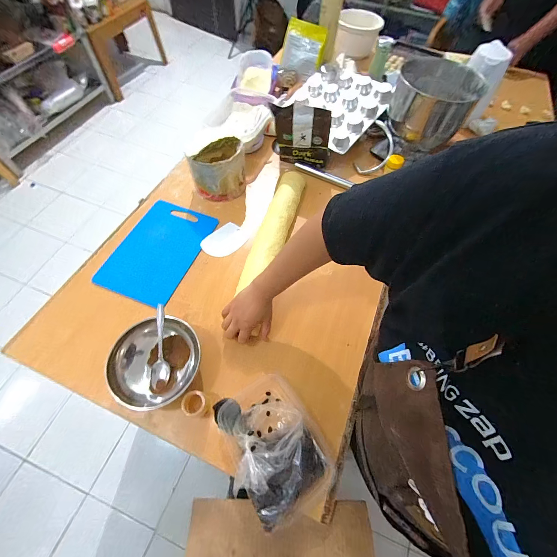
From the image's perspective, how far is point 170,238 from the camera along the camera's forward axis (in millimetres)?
742

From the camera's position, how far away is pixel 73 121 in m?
1.868

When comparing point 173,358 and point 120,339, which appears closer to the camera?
point 120,339

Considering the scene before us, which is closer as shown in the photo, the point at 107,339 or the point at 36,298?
the point at 107,339

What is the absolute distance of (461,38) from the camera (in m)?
1.637

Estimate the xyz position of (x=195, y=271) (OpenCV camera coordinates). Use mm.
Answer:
(-208, -17, 680)

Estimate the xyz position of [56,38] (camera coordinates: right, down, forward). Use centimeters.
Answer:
(-129.6, -140.6, 157.9)

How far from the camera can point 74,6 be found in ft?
5.292

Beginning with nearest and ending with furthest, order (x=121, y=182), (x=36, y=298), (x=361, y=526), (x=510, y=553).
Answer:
(x=510, y=553) < (x=361, y=526) < (x=36, y=298) < (x=121, y=182)

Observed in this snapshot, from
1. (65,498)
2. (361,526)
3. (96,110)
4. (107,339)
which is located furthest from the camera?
(96,110)

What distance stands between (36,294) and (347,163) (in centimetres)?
156.8

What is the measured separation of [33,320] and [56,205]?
1.364m

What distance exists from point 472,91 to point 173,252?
95.4cm

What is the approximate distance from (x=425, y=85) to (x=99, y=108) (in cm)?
221.9

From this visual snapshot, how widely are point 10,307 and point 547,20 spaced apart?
2.694 meters

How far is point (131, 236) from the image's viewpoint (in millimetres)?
732

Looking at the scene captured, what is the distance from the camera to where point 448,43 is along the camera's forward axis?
67.47 inches

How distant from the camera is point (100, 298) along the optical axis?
0.619 metres

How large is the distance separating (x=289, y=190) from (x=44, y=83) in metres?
1.954

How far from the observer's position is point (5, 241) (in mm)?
1461

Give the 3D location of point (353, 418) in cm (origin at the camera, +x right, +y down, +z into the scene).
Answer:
(14.8, 27.7, 53.3)

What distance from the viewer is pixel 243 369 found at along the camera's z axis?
57.0 centimetres

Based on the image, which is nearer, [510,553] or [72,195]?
[510,553]
